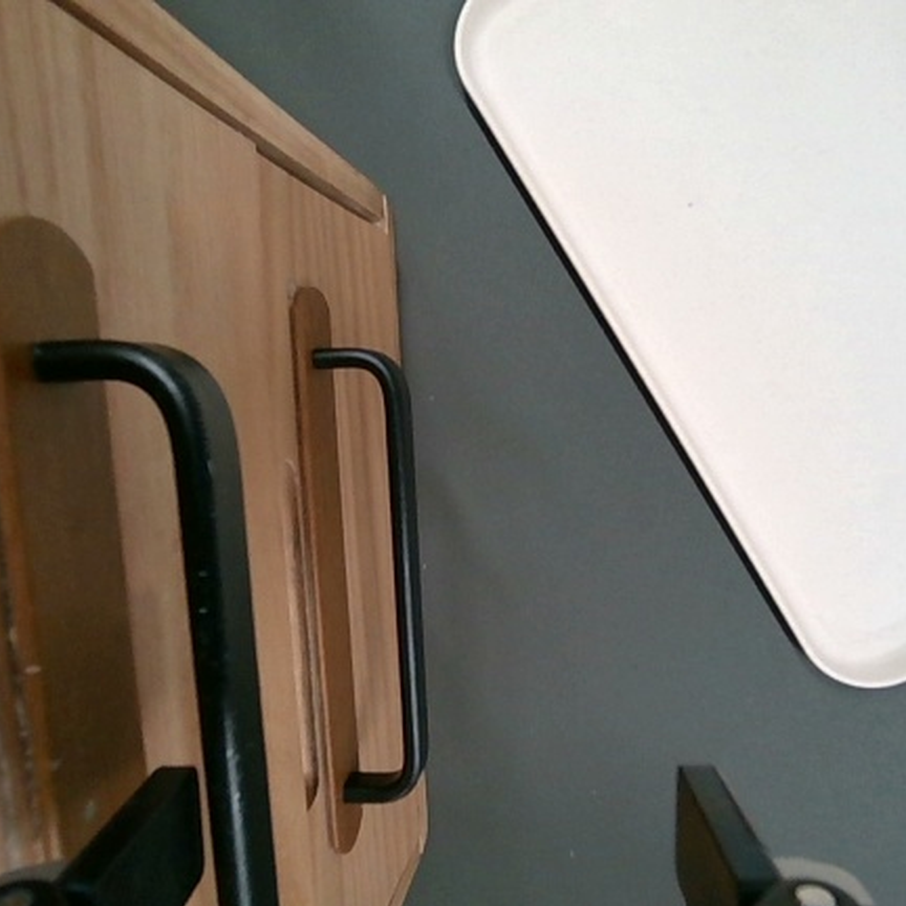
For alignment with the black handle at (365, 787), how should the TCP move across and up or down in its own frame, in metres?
It's 0.03 meters left and 0.07 meters down.
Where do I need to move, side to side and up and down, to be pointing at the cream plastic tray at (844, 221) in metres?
Move 0.17 meters right and 0.15 meters up.
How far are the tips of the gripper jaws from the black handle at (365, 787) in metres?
About 0.16 meters.
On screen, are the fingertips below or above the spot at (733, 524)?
The fingertips appear below the spot at (733, 524) in the camera image.
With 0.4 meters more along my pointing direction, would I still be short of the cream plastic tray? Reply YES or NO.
NO.
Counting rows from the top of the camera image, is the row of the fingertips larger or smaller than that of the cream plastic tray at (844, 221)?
The row number is larger for the fingertips.
